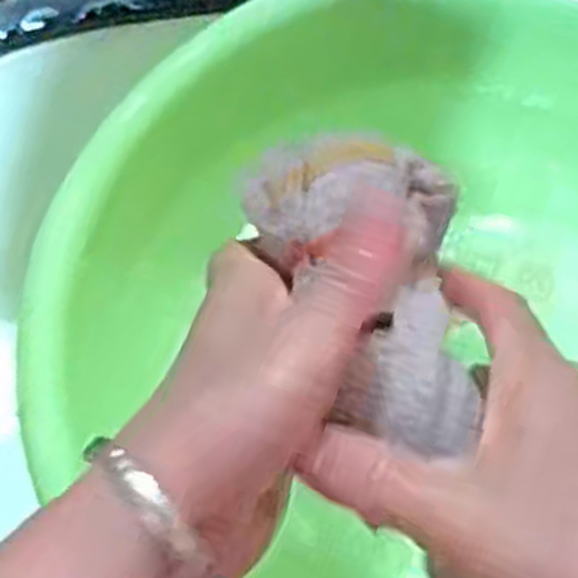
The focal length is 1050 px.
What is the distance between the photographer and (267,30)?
0.444 metres

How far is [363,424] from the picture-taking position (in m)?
0.329

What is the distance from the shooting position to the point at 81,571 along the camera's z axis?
26.6cm

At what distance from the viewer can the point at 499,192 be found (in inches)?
20.56

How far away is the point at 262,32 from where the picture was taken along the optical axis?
1.451ft

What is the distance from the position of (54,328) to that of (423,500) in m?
0.200

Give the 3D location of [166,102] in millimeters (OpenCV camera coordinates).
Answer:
(-50, -76, 436)

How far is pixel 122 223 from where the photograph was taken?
0.435 m

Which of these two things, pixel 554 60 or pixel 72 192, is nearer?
pixel 72 192

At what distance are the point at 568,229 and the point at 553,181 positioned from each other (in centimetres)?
2.5

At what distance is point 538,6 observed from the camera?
18.38 inches

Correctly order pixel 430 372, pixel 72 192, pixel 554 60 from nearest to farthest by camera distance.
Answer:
1. pixel 430 372
2. pixel 72 192
3. pixel 554 60

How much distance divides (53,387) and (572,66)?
27.1 centimetres

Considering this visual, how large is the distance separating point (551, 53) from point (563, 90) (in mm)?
20

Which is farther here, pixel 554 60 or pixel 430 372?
pixel 554 60

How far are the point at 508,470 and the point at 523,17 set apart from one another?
258 millimetres

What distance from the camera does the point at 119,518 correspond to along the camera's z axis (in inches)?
10.64

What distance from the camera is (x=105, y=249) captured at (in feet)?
1.417

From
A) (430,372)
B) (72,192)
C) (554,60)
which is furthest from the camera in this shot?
(554,60)

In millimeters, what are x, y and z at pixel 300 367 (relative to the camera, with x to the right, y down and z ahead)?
(3, 21, 283)

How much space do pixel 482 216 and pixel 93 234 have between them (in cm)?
20.4

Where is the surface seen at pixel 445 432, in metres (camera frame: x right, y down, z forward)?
(0.049, 0.045, 0.322)
